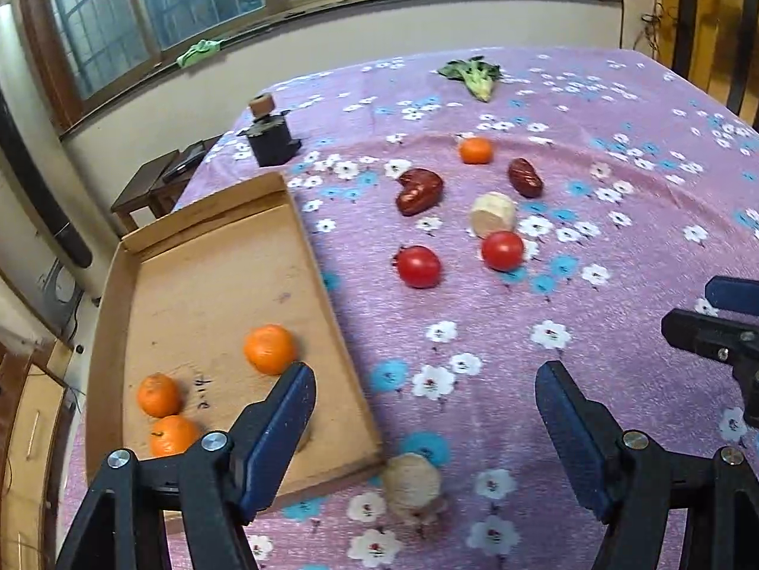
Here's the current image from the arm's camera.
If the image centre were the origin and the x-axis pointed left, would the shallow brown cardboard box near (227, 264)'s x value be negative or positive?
Positive.
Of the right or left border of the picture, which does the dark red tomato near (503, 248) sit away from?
Left.
